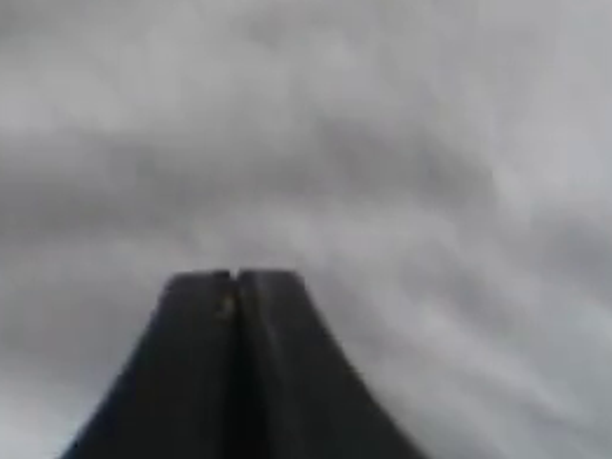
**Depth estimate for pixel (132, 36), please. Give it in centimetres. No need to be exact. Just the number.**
17

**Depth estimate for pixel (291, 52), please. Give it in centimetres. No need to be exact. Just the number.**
18

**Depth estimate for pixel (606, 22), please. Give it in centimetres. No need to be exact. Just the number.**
18

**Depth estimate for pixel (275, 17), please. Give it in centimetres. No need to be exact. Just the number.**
18

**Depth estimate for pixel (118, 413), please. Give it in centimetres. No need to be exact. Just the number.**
9

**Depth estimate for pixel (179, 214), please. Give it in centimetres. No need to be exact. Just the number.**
17

